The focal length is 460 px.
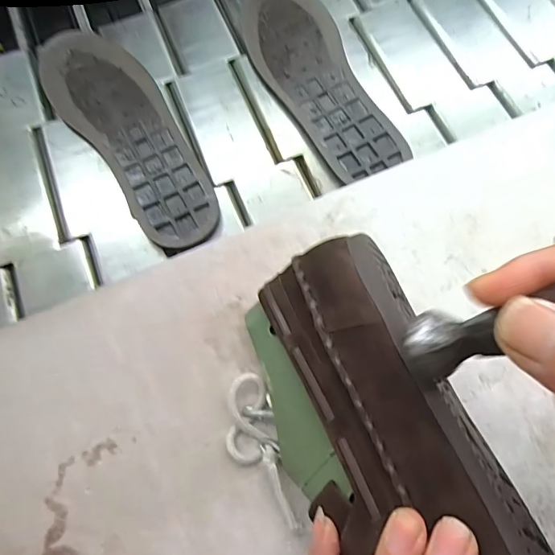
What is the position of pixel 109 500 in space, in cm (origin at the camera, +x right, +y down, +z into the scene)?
(-9.4, 12.5, 25.8)

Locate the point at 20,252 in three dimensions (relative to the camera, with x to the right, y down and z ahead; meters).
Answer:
(-0.210, -0.021, 0.375)

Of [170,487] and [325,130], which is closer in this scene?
[170,487]

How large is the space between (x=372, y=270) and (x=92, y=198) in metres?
0.268

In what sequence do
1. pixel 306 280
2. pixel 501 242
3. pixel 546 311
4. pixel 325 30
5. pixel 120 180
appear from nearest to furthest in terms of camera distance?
1. pixel 546 311
2. pixel 306 280
3. pixel 501 242
4. pixel 120 180
5. pixel 325 30

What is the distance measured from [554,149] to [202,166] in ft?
0.892

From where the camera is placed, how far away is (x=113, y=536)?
252mm

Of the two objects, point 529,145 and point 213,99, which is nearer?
point 529,145

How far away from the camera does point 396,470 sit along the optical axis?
0.195m

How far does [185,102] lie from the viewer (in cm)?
42.2

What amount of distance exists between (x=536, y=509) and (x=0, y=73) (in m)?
0.550

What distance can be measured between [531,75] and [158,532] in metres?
0.473

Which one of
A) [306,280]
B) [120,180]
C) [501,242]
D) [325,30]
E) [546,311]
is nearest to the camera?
[546,311]

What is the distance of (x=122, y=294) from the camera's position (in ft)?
0.996

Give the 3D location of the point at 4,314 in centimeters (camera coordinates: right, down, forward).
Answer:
(-21.1, 2.9, 35.6)

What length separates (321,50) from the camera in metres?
0.431

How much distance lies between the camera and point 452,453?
7.73 inches

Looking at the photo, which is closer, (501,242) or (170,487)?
(170,487)

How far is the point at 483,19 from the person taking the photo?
17.55 inches

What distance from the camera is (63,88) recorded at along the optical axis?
1.397 ft

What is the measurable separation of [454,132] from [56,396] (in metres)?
0.372

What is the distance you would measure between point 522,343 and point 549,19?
0.455m

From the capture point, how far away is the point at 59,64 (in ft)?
1.425
